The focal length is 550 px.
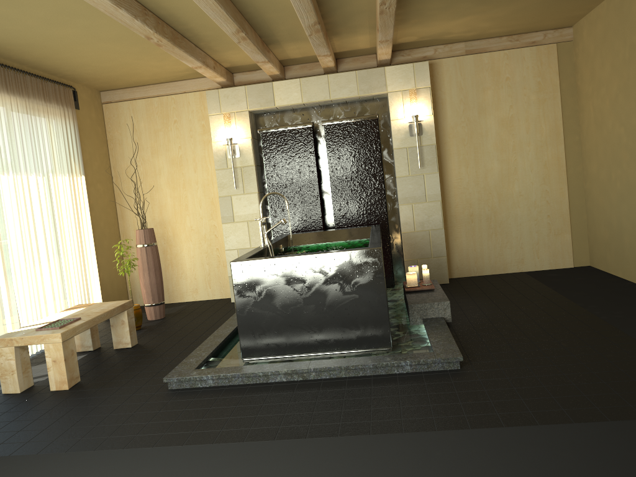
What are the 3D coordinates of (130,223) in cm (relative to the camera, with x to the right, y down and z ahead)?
(-231, -8, 676)

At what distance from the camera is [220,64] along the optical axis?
19.7 feet

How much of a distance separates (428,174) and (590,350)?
2946 mm

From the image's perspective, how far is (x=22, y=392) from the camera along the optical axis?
3861mm

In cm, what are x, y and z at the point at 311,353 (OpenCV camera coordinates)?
(-5, 87, 386)

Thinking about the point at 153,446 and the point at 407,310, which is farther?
the point at 407,310

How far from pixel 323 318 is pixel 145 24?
2491 millimetres

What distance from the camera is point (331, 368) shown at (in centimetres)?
344

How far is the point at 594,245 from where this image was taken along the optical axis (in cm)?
605

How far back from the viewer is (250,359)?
154 inches

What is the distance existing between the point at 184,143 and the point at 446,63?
318cm

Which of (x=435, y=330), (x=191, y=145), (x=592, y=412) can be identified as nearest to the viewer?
(x=592, y=412)

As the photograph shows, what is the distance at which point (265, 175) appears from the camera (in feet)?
20.4

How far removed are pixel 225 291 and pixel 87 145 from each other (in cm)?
231

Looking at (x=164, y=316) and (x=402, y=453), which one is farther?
(x=164, y=316)

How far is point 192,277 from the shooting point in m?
6.73

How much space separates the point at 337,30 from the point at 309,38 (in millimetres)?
510

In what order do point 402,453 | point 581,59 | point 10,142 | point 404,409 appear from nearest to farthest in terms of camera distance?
1. point 402,453
2. point 404,409
3. point 10,142
4. point 581,59

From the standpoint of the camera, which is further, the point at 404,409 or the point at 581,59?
the point at 581,59

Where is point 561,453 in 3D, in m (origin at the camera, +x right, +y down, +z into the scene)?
(1.00, 0.92, 2.27)

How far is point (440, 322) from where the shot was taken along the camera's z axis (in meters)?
4.21

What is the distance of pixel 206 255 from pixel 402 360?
3.82 metres

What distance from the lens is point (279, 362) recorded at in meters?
3.87
